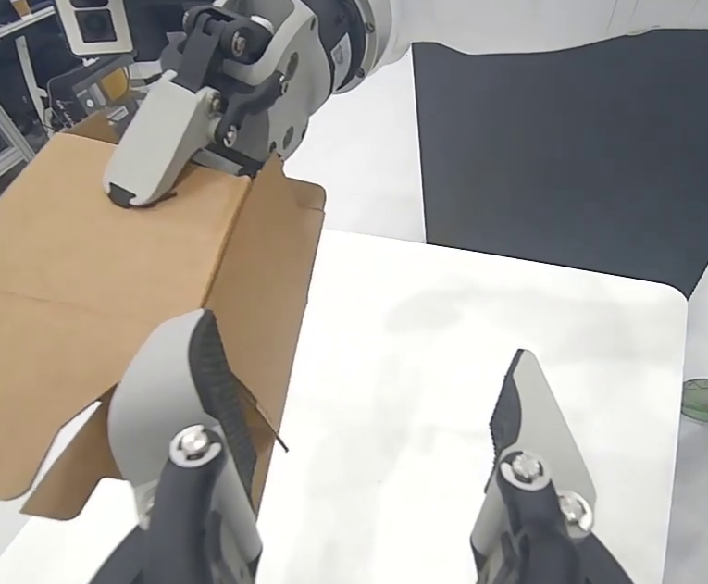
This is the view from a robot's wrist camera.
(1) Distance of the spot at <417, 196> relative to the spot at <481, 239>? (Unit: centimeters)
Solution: 72.5 centimeters
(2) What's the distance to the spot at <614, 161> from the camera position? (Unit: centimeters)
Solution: 99.6 centimeters
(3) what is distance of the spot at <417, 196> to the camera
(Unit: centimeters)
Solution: 199.6 centimeters
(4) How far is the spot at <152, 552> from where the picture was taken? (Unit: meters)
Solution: 0.066 meters
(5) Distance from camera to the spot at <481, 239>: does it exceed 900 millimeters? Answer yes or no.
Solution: yes
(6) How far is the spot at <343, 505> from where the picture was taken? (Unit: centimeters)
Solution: 40.8 centimeters
